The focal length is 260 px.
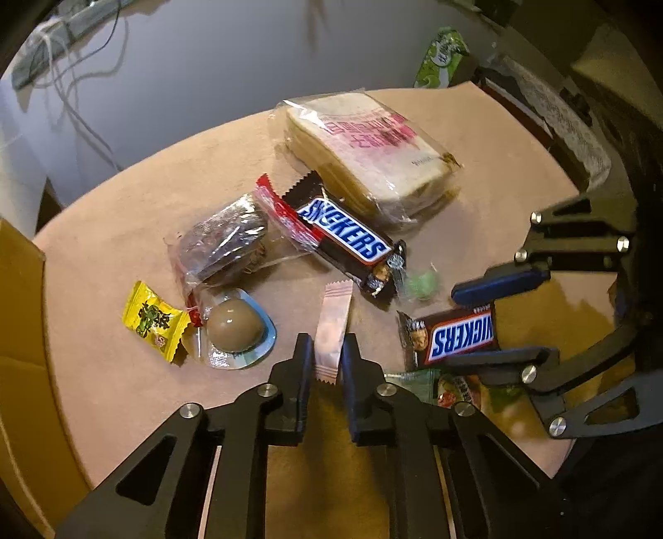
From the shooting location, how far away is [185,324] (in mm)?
110

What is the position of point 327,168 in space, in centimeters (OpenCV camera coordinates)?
(0.1, -6.0, 13.8)

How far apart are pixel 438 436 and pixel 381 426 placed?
19 mm

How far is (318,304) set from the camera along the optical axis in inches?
5.38

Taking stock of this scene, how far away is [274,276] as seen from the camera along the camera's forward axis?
0.139m

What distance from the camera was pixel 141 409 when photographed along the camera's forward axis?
0.098m

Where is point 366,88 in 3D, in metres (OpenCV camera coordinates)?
(0.127, -0.557, 0.608)

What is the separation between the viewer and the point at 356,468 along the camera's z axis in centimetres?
10.4

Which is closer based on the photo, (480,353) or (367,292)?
(480,353)

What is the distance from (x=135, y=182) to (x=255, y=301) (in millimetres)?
143

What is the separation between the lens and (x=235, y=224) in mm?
112

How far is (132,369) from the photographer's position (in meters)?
0.105

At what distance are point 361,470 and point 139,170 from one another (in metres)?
0.262

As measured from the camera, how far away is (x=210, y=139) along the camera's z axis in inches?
6.78

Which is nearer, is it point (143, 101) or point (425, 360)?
point (425, 360)

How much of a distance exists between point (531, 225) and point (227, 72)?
59.7 cm

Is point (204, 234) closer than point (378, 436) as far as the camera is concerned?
No
